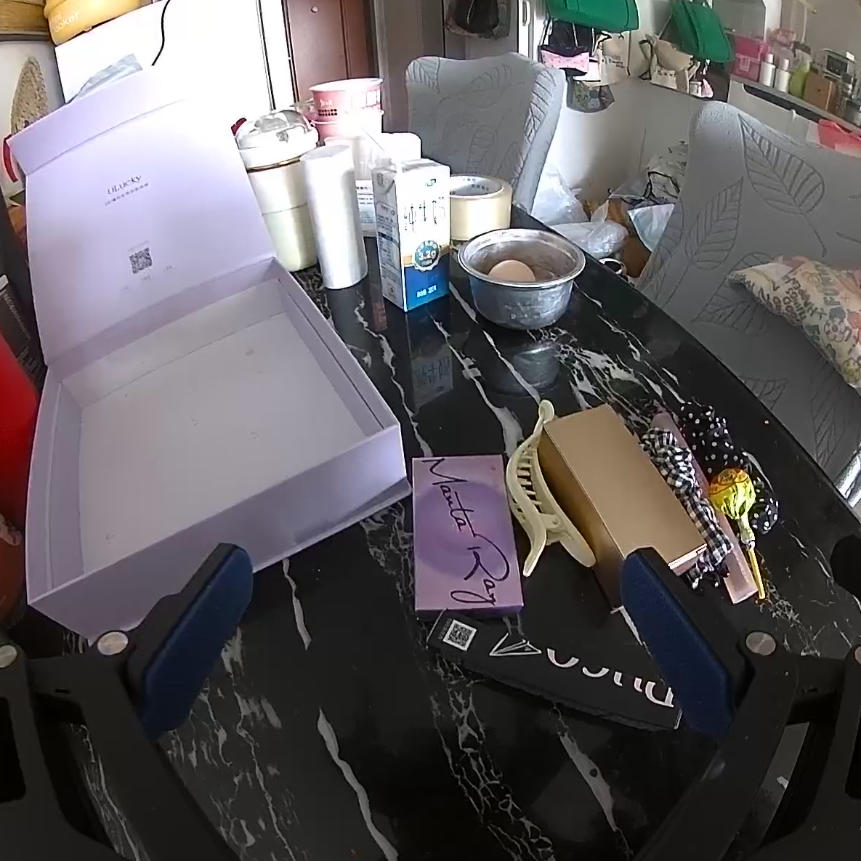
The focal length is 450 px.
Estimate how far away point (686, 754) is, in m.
0.141
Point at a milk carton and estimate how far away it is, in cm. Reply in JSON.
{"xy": [411, 193], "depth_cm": 29.7}
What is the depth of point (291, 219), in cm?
37.5
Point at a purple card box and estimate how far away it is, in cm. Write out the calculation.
Location: (463, 531)
Opposite edges: (414, 536), (513, 534)
Span in the image = sqrt((513 - 414)**2 + (536 - 534)**2) = 99 px
Real span ~ 4.9 cm
Depth = focal length * real span / span in the image = 450 * 4.9 / 99 = 22.3 cm
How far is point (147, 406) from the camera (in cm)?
30.3
